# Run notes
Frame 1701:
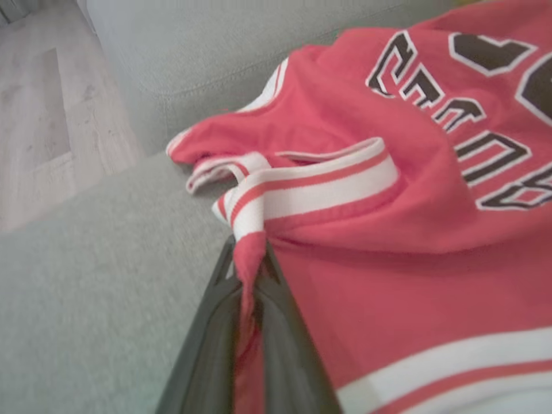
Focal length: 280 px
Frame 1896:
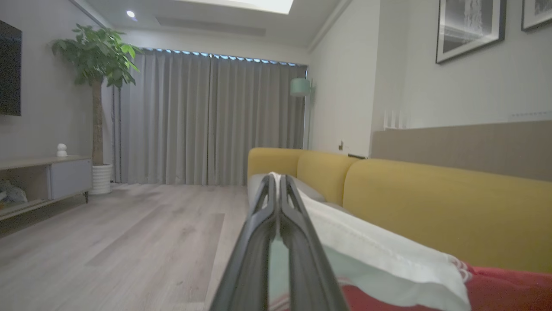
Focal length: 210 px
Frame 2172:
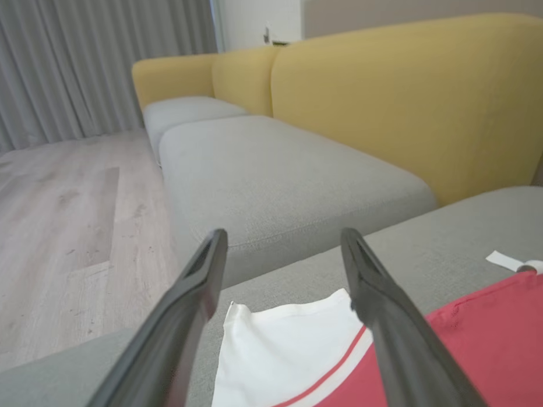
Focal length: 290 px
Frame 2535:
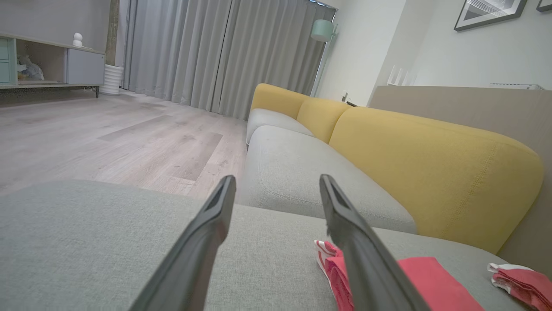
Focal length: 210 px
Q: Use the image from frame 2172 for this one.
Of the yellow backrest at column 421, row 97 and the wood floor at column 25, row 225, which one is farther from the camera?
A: wood floor
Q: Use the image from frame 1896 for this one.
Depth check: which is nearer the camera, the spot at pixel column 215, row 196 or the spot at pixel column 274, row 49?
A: spot at pixel column 215, row 196
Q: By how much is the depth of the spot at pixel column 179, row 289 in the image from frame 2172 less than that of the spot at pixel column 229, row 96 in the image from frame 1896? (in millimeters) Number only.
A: 3248
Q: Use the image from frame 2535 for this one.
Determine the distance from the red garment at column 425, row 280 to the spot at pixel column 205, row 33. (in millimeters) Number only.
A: 3713
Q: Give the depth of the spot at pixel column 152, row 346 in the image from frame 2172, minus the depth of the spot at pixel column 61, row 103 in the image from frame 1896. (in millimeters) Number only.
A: -2066
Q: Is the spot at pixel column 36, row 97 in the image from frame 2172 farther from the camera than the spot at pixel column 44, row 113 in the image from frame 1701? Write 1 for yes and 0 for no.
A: 1
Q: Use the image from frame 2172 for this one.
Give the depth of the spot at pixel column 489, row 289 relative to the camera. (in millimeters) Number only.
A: 270
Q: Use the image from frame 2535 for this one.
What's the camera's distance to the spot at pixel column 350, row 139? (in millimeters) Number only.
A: 1350
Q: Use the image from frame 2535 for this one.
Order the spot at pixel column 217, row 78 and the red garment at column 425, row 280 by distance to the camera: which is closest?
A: red garment at column 425, row 280
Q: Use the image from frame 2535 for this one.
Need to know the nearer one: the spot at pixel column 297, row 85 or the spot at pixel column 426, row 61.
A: spot at pixel column 426, row 61
